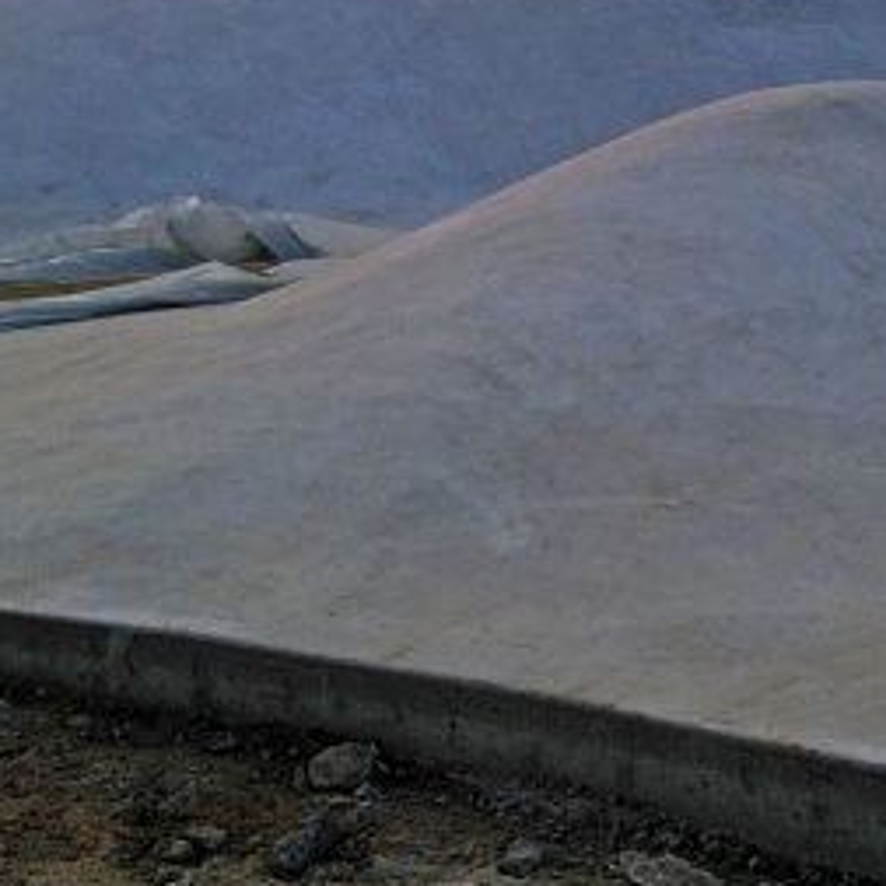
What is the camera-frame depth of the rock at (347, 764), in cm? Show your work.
Edge pixels: (306, 766), (377, 766)
True size parallel to the image plane ≈ 12.2 cm
Size in pixels = 377 - 306 = 71 px
Focal length ≈ 2060 px
Depth = focal length · true size / size in pixels = 2060 · 12.2 / 71 = 354.0 cm
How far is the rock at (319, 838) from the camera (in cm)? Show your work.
Edge pixels: (271, 873), (358, 815)
True size parallel to the image plane ≈ 16.5 cm
Size in pixels = √((358 - 271)² + (873 - 815)²) = 105 px
Depth = focal length · true size / size in pixels = 2060 · 16.5 / 105 = 323.7 cm
